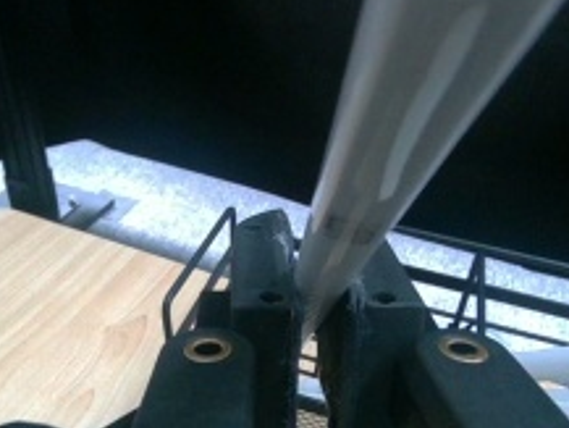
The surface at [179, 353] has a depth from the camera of 7 centimetres.
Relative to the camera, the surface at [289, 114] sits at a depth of 125 centimetres.
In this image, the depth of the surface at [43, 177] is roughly 141 centimetres.
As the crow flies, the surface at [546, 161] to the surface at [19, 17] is 112 centimetres.
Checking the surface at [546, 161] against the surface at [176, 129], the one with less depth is the surface at [546, 161].
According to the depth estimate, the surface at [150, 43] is 128 centimetres from the camera.
